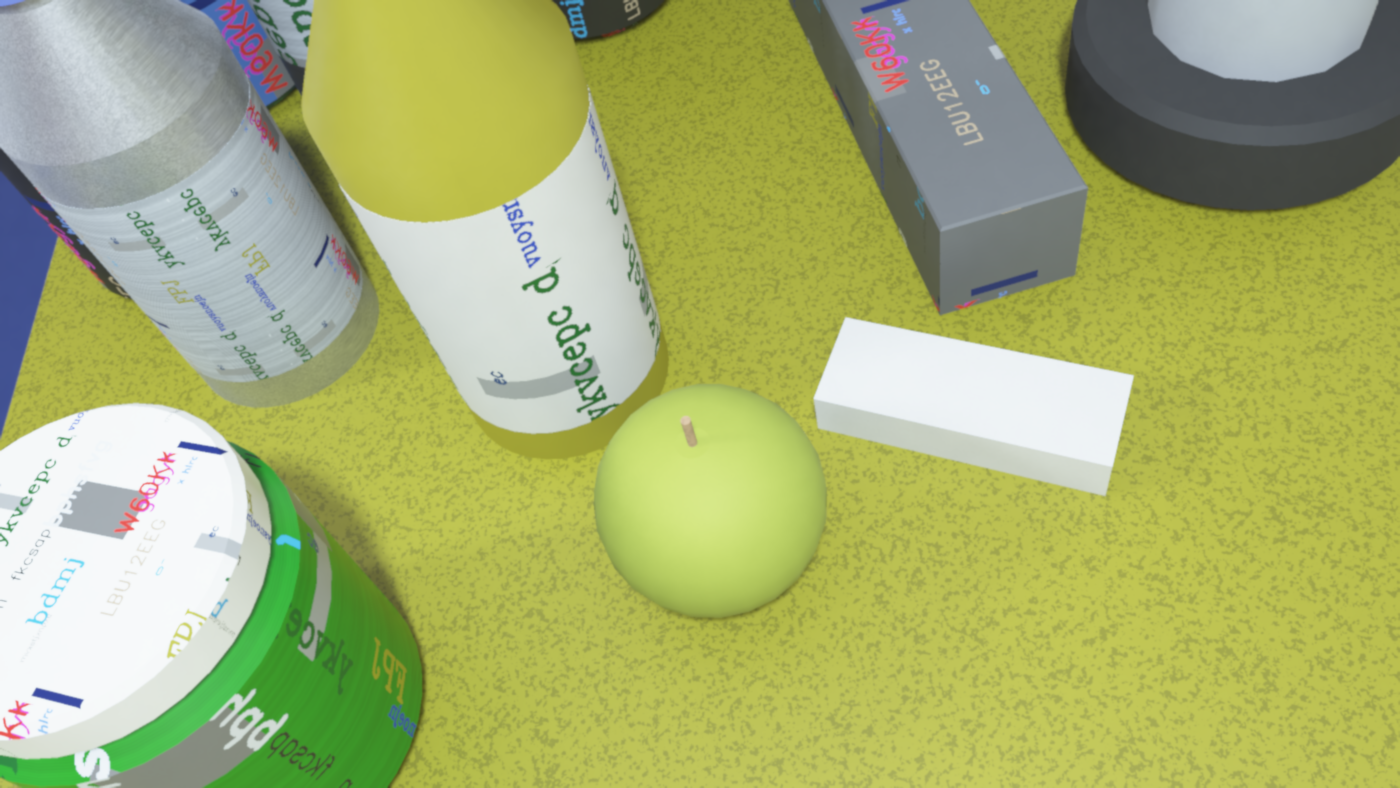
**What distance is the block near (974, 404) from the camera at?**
Approximately 33.0 centimetres.

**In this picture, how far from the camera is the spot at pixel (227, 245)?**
Approximately 33.6 centimetres.

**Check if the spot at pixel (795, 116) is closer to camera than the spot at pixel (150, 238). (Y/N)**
N.

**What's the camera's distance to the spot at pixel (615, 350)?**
Approximately 33.5 centimetres.

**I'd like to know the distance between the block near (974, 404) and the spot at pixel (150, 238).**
Approximately 23.2 centimetres.

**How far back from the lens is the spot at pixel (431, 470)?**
Approximately 36.7 centimetres.

